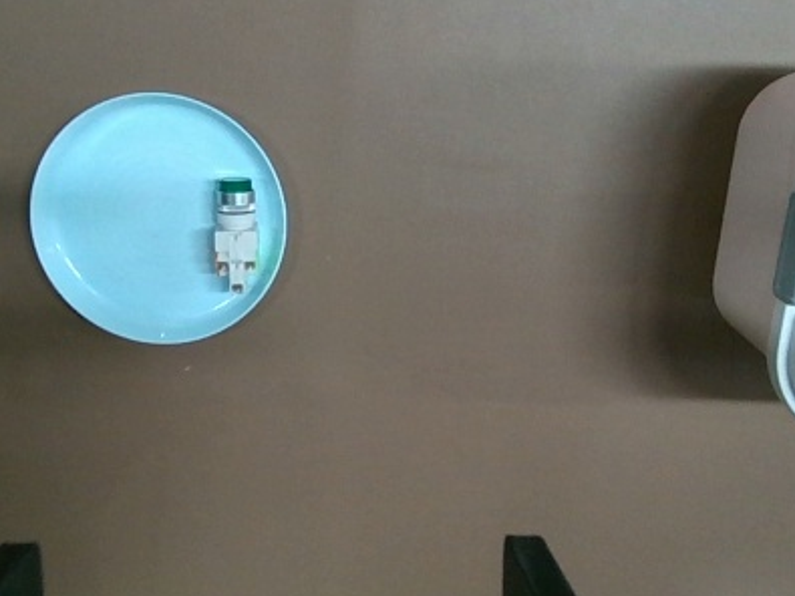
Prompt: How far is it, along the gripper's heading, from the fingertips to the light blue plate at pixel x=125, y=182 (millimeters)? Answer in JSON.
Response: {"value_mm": 415}

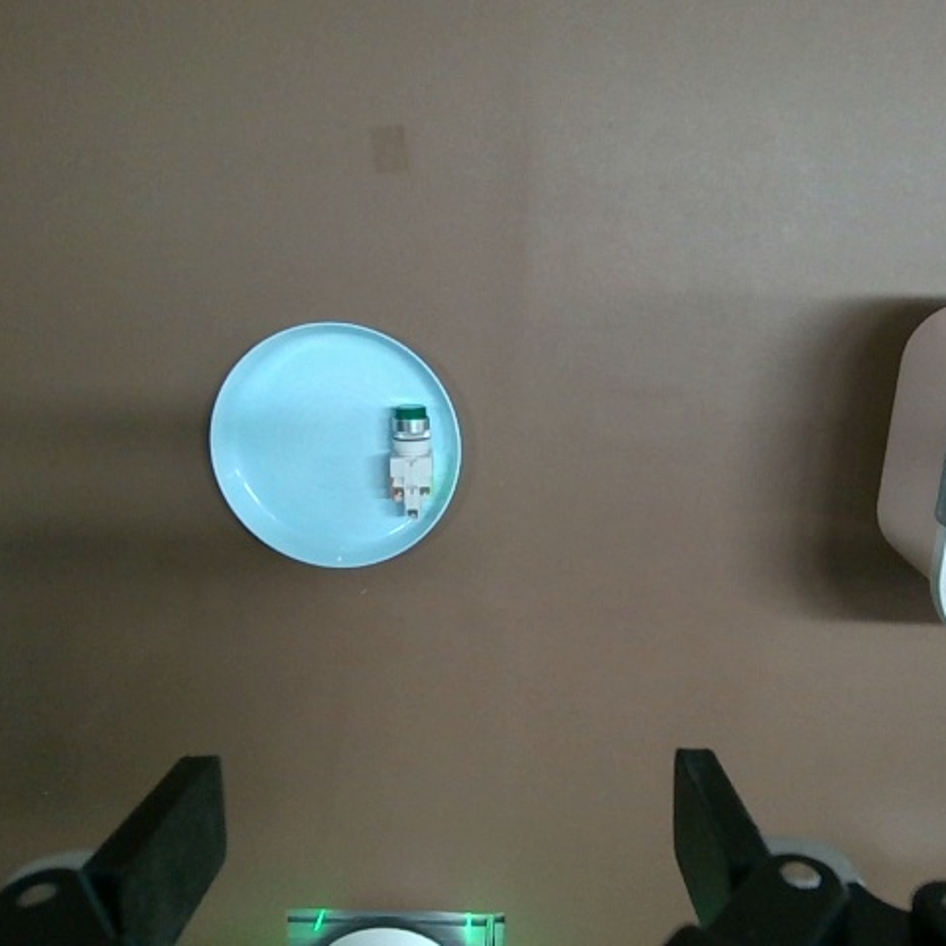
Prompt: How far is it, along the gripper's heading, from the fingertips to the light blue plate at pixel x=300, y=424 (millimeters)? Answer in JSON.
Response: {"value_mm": 417}

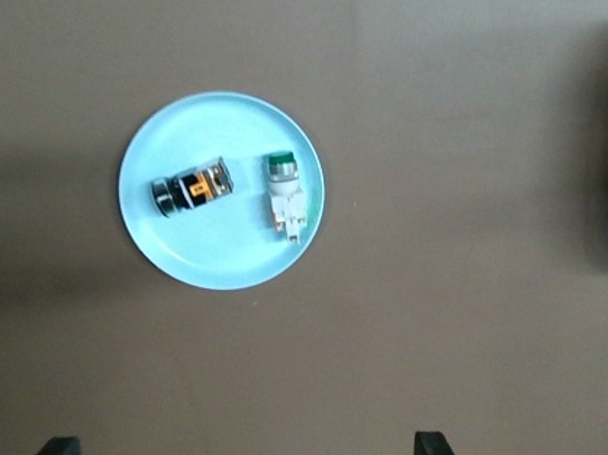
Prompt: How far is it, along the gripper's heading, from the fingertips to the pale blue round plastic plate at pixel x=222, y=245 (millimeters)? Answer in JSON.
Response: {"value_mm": 382}

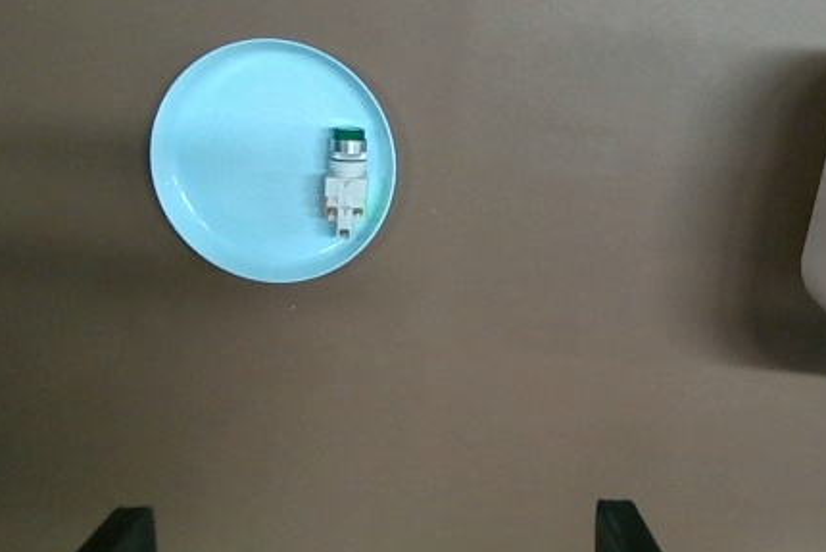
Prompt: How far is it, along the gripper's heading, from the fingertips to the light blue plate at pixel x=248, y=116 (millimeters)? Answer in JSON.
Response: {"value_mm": 412}

